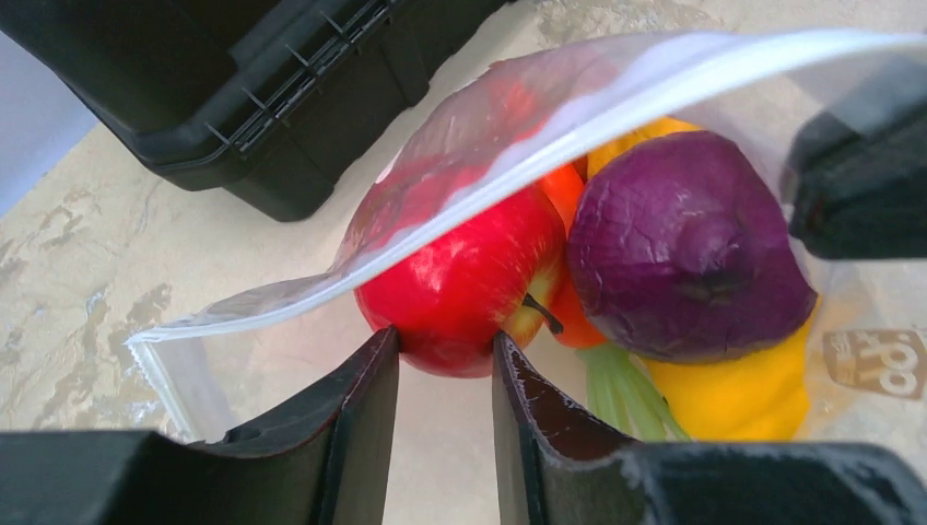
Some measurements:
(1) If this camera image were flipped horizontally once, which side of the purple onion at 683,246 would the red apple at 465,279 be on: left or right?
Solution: right
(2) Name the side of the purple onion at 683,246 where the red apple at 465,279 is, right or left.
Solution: left
